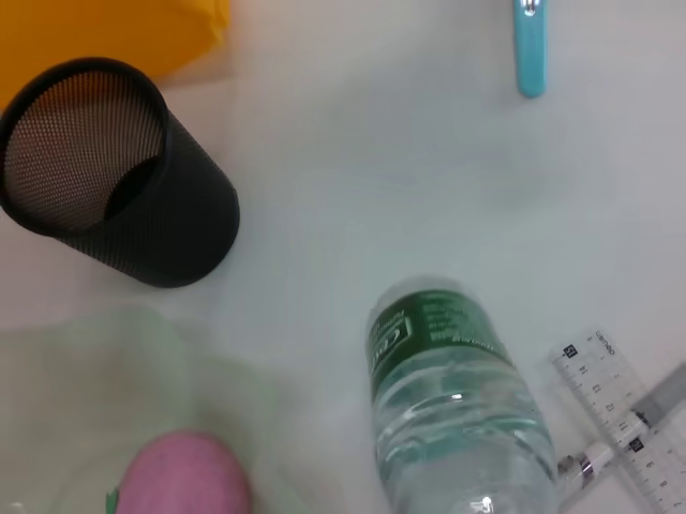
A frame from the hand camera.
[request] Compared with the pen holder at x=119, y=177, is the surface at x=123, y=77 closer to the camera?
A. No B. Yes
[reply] B
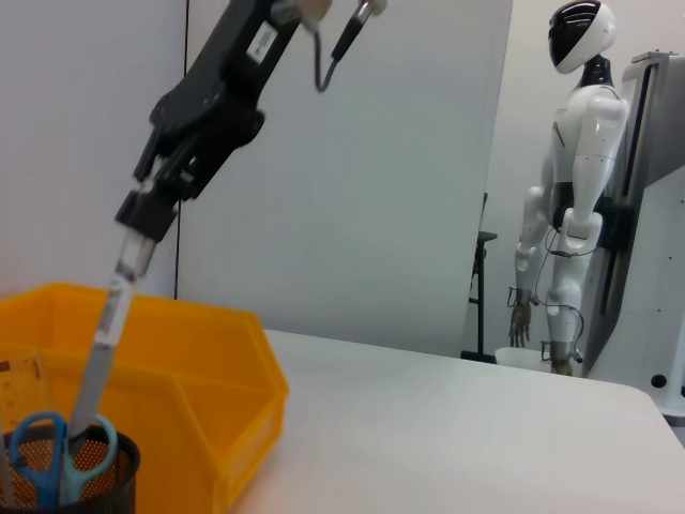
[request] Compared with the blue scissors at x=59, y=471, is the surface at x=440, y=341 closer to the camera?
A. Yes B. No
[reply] B
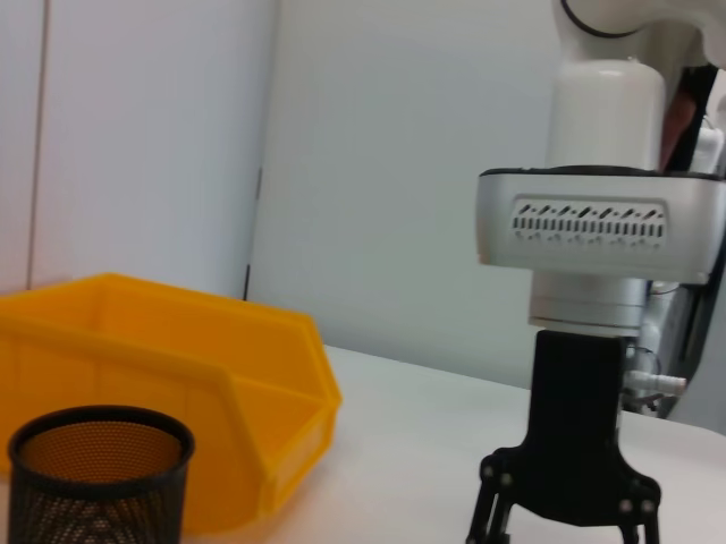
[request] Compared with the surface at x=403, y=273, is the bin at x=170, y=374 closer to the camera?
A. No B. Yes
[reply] B
